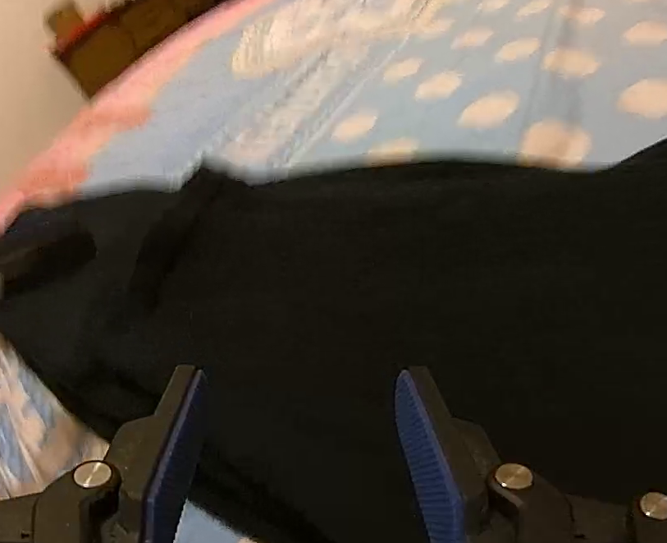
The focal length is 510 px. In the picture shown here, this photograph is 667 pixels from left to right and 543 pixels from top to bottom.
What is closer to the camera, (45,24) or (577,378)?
(577,378)

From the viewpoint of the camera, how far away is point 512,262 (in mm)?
154

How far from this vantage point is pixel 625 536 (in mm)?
63

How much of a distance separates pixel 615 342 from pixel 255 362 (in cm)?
12.3

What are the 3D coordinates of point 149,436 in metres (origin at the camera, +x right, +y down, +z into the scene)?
(-0.033, 0.031, 0.085)

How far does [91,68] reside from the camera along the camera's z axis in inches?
77.89

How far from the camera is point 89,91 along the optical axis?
6.947 feet

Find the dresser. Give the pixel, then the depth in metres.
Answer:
(171,2), 1.899 metres

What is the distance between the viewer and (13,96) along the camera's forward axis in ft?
6.27

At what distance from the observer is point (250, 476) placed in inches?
6.08

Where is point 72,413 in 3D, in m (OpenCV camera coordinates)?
(-0.144, 0.081, 0.247)

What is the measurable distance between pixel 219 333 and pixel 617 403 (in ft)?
0.49

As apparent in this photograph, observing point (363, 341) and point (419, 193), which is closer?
point (363, 341)

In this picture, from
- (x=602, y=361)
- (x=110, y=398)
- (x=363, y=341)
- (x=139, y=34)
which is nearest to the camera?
(x=602, y=361)

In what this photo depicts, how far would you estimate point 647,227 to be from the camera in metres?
0.13

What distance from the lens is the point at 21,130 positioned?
1.97 meters

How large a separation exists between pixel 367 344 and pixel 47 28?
2.59 meters

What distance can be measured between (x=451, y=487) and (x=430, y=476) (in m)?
0.01
